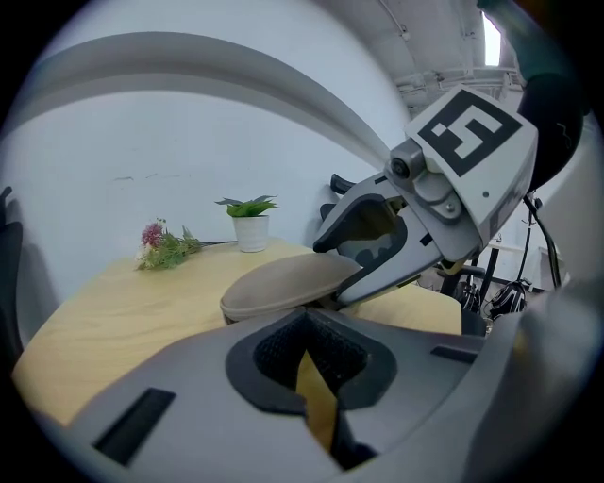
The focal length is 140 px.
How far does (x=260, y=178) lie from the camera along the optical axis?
1.806 ft

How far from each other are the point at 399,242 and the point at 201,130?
0.631 meters

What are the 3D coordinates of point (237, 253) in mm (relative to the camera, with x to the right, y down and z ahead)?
(-179, 37, 361)

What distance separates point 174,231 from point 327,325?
54.3 cm

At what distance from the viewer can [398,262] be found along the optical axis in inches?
3.44

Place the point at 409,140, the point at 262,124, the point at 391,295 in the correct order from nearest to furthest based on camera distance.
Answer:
the point at 409,140, the point at 391,295, the point at 262,124

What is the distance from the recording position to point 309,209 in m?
0.757

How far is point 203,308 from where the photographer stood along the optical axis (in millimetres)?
151

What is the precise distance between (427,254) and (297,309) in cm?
10.0

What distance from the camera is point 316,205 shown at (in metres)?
0.789

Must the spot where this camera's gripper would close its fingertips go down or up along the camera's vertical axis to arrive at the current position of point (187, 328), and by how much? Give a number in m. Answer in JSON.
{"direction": "down", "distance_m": 0.044}

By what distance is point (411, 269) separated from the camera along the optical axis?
81mm

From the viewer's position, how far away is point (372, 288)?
0.094 m

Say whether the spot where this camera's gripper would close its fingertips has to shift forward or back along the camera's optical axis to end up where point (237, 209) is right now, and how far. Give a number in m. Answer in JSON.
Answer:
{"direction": "forward", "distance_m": 0.217}

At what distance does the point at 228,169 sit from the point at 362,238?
0.526m

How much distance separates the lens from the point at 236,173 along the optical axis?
481mm

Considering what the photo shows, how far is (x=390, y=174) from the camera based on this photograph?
109 millimetres

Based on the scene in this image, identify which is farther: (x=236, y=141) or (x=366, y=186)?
(x=236, y=141)

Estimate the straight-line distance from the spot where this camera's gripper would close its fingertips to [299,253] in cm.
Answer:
27.9

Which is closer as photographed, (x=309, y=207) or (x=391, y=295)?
(x=391, y=295)

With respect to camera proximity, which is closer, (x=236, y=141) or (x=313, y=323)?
(x=313, y=323)

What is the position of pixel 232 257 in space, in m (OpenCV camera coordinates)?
(-0.178, 0.044, 0.333)

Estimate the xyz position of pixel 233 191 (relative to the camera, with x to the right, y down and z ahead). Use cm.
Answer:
(-26.5, -18.3, 48.9)

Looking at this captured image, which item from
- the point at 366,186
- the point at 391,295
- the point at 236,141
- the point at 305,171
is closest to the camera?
the point at 366,186

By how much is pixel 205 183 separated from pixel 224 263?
0.323 m

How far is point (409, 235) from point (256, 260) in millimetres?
304

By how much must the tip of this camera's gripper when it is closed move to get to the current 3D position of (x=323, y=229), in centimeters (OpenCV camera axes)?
(1.4, -6.5, 5.1)
